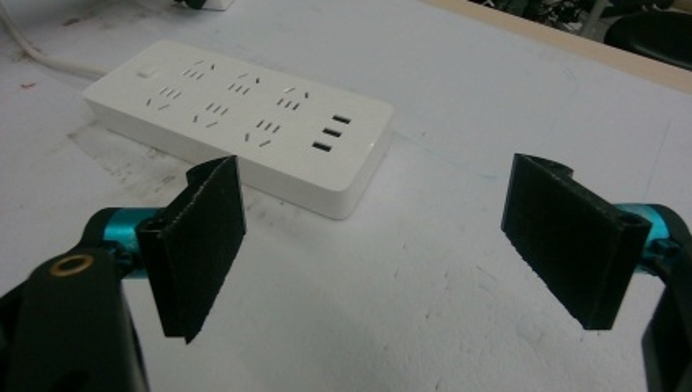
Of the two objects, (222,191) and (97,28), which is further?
(97,28)

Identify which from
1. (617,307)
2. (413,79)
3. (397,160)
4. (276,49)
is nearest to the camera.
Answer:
(617,307)

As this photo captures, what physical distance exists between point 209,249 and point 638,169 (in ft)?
0.96

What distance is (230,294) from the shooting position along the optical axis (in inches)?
7.60

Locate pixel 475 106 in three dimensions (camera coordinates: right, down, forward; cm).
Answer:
(10.7, -7.3, 29.1)

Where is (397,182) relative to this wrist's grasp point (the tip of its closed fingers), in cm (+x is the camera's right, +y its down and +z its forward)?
(2.6, -1.6, 12.9)

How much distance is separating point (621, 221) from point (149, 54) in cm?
32.5

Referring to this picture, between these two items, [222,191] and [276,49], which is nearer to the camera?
[222,191]

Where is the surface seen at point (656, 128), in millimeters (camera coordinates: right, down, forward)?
(243, -52, 275)

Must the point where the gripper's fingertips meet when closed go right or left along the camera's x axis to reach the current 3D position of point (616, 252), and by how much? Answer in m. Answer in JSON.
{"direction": "right", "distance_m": 0.047}

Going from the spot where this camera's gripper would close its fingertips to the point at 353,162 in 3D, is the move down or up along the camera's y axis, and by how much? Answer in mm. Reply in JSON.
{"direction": "up", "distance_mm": 26}

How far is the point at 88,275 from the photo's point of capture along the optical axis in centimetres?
6.3

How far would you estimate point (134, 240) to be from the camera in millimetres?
79

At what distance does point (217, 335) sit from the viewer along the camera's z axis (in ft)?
0.59

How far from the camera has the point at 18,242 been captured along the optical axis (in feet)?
0.70

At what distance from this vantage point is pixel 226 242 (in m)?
0.10

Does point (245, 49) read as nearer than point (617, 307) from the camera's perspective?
No

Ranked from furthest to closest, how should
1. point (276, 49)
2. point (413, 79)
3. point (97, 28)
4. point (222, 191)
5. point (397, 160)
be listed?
point (97, 28)
point (276, 49)
point (413, 79)
point (397, 160)
point (222, 191)

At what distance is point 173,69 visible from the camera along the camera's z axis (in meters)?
0.27

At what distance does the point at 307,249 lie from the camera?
21.0cm

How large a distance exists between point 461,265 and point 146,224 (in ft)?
0.57

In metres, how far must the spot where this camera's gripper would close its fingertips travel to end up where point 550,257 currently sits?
0.05

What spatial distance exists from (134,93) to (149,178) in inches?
2.56

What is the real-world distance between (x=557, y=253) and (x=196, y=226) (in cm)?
8.9

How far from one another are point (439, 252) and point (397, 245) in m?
0.03

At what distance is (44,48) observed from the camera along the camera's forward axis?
34.7 cm

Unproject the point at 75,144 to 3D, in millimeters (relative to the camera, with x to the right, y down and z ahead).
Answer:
(-203, -38, 265)
